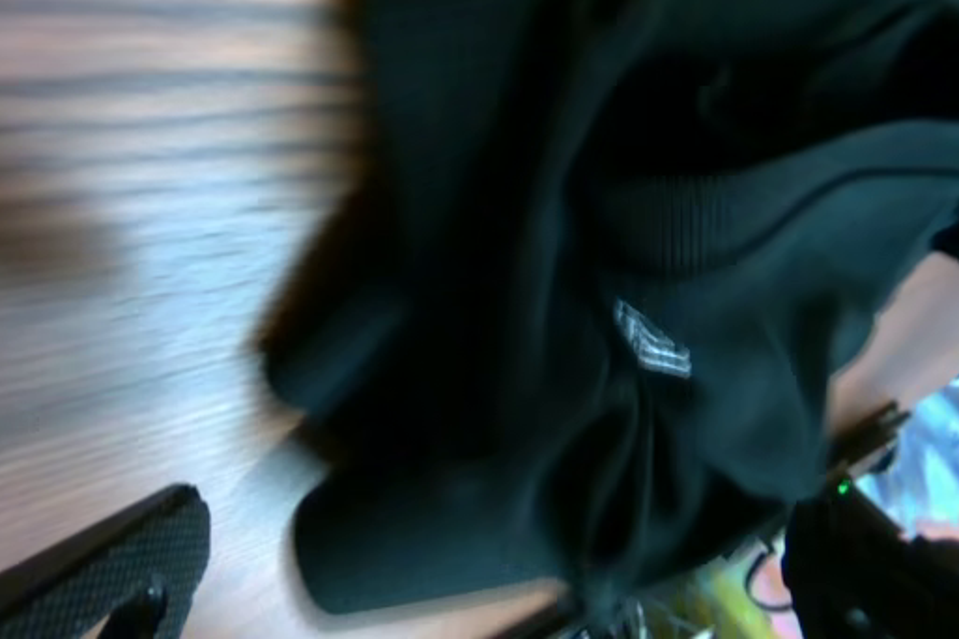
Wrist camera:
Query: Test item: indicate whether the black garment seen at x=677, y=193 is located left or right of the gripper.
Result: That's right.
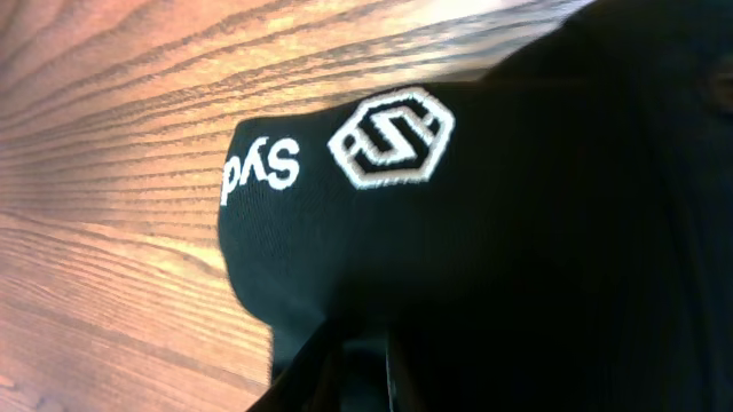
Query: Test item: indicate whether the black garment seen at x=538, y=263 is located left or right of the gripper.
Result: That's right.
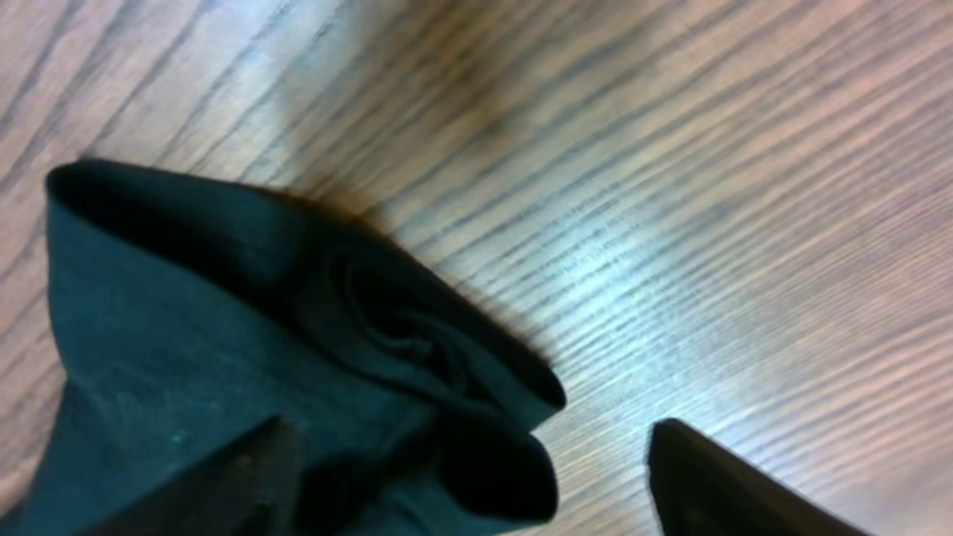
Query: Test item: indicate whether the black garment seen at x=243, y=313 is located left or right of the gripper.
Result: That's left.
